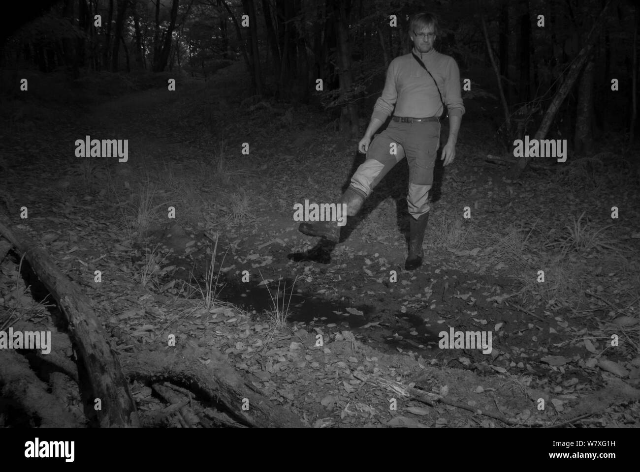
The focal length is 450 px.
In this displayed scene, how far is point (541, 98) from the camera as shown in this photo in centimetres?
816

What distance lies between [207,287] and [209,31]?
2791cm

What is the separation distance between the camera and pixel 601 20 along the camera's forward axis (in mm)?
7164

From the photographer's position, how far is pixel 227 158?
10.4 meters

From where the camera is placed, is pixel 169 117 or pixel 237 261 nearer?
pixel 237 261

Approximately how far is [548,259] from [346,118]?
657 centimetres

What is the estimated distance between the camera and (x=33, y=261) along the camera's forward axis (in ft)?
14.9

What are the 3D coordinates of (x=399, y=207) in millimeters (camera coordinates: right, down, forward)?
(1308, -477, 7492)

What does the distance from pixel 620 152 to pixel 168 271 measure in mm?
8757

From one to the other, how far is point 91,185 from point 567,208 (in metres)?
7.76

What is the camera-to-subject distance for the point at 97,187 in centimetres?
780

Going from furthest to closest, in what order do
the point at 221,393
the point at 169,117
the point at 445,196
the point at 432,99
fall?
1. the point at 169,117
2. the point at 445,196
3. the point at 432,99
4. the point at 221,393

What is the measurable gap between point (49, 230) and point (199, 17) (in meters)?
28.3

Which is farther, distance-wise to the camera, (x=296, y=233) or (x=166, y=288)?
(x=296, y=233)

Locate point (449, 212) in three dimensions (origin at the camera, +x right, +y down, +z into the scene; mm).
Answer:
(2061, -371, 7188)

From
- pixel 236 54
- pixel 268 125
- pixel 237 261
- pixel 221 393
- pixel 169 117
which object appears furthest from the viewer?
pixel 236 54

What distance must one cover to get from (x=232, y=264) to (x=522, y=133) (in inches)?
252

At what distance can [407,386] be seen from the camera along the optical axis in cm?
354

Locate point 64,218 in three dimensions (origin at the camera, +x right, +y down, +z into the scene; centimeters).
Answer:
(-372, -25, 659)

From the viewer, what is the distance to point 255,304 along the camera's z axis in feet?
16.8

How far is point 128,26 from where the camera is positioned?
35625 mm

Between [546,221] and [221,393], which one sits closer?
[221,393]

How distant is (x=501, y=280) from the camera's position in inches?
206
